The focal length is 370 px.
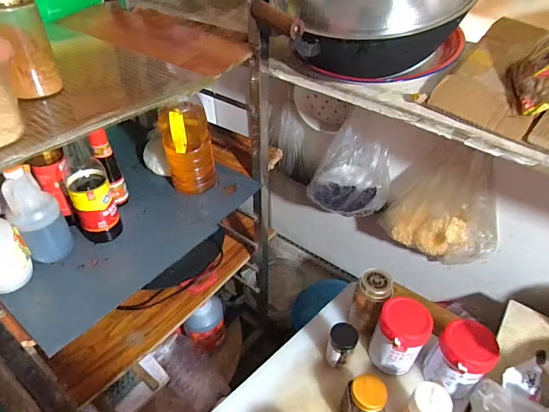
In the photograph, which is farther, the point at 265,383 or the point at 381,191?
the point at 381,191

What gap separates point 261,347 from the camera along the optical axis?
1283 mm

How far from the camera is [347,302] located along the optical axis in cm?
88.6

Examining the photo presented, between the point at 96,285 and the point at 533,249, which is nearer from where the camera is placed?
the point at 96,285

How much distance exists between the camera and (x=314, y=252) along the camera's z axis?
60.02 inches

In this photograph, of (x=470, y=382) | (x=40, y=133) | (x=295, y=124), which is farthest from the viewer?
(x=295, y=124)

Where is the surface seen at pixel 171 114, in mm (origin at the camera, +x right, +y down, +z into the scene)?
(-215, -189, 782)

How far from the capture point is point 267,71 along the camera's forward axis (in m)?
0.799

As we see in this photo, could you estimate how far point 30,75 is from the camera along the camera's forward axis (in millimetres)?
556

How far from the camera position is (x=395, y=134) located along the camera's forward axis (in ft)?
3.083

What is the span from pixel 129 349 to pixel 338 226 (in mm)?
818

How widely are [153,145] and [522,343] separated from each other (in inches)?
38.82

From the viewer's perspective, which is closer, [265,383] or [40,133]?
[40,133]

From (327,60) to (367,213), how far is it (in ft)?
1.872

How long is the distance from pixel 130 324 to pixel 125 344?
6.6cm

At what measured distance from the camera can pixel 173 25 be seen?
911 millimetres

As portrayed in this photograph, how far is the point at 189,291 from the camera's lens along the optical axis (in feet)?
3.500

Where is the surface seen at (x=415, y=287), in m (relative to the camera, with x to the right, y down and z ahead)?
(0.468, 0.271, 1.230)

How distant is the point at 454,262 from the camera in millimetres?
1053

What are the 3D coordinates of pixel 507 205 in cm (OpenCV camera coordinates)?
(55.7, 0.0, 89.2)

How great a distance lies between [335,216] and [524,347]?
0.716 m

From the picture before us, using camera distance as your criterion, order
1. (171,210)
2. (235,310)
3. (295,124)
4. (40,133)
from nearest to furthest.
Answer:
(40,133) → (171,210) → (295,124) → (235,310)

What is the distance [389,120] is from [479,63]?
0.260m
